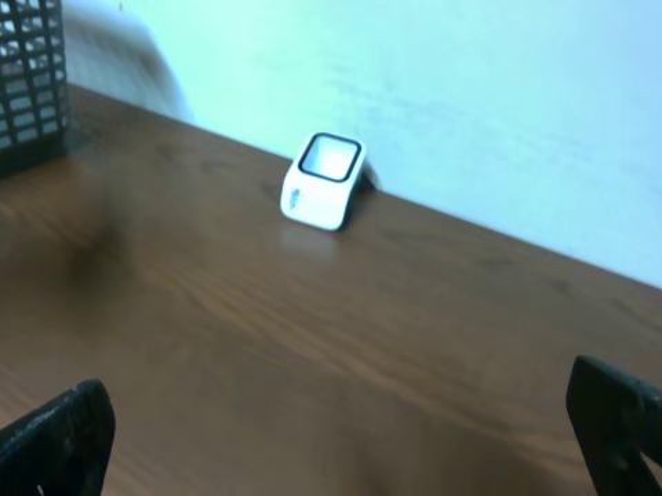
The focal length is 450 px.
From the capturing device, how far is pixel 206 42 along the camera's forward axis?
0.674m

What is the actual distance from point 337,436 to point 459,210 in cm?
38.2

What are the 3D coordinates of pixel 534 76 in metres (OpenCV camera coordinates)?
(0.232, -0.195, 0.507)

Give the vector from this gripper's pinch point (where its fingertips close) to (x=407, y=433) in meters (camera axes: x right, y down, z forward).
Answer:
(0.068, 0.128, 0.297)

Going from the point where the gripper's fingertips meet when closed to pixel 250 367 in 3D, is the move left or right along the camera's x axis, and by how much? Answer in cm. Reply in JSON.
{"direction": "left", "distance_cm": 7.5}

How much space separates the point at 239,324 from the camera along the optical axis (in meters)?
0.459

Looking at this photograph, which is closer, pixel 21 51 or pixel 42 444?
pixel 42 444

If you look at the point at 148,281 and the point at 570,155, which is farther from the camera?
the point at 570,155

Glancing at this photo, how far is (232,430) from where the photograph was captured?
0.370m

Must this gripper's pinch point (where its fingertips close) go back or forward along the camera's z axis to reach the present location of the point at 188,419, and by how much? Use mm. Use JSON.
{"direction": "forward", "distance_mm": 277}

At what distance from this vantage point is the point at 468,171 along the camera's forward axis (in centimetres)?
60.3

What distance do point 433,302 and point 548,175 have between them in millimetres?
220

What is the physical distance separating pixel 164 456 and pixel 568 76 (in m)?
0.547

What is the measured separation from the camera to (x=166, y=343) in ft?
1.397

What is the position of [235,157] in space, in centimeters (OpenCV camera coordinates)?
(-15.4, -14.5, 71.5)

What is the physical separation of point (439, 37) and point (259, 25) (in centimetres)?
25.5

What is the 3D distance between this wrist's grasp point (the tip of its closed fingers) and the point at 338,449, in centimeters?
30.7

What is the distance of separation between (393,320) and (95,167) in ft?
1.560

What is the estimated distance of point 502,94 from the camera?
1.746ft

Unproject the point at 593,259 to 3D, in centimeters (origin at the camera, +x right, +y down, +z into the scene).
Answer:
(35.5, 1.6, 60.3)

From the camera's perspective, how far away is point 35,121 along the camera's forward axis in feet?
1.899

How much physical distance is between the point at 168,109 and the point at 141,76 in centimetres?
7.0

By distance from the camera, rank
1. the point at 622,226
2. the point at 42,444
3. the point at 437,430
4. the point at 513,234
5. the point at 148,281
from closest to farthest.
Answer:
the point at 42,444 → the point at 437,430 → the point at 148,281 → the point at 622,226 → the point at 513,234

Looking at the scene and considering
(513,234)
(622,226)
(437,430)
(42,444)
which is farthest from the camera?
(513,234)

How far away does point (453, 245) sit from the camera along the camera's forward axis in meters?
0.617

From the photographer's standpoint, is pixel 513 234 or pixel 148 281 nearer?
pixel 148 281

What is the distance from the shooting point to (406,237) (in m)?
0.617
